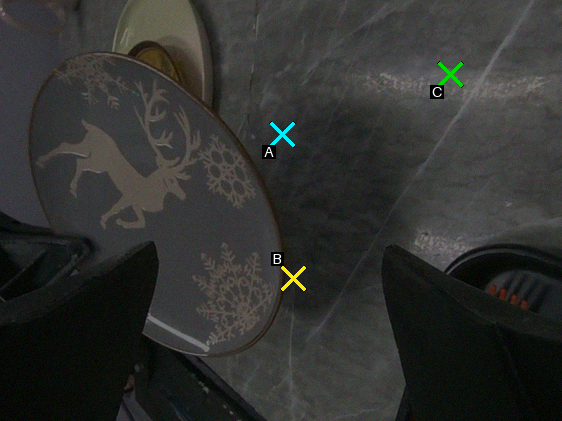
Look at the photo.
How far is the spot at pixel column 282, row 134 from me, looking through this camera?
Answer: 0.309m
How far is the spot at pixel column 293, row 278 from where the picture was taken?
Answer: 0.320m
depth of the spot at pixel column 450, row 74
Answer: 0.214m
